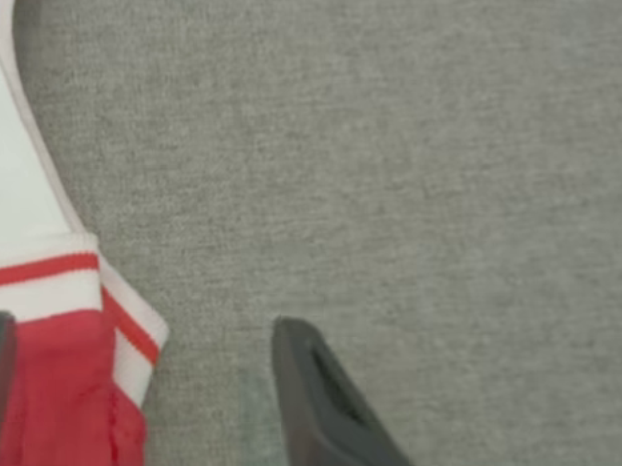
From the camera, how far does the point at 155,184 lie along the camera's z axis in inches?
5.64

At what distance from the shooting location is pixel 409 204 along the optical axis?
153mm

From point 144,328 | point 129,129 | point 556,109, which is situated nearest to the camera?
point 144,328

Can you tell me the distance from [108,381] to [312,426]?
51 mm

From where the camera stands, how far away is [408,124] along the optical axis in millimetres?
162

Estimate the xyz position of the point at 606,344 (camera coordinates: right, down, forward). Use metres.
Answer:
(0.059, 0.023, 0.148)

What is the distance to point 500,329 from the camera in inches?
5.69

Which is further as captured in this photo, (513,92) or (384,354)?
(513,92)

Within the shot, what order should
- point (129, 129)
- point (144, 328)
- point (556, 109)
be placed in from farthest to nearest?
1. point (556, 109)
2. point (129, 129)
3. point (144, 328)

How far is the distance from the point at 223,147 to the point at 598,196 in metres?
0.08

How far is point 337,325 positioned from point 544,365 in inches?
1.65

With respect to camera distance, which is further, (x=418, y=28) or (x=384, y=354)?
(x=418, y=28)

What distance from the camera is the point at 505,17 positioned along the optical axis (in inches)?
7.12

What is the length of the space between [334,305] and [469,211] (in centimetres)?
3.8

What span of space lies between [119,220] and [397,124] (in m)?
0.07

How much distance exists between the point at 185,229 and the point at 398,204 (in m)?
0.05

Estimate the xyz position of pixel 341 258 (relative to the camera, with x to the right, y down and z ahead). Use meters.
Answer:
(0.006, 0.006, 0.144)

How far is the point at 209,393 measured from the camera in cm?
12.7

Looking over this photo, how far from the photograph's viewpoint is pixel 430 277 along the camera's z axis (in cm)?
14.6

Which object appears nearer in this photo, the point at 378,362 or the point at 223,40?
the point at 378,362

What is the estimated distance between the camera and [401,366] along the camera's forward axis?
137 mm

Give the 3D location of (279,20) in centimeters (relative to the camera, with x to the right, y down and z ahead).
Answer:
(-0.9, -5.2, 16.9)

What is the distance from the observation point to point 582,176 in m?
0.16
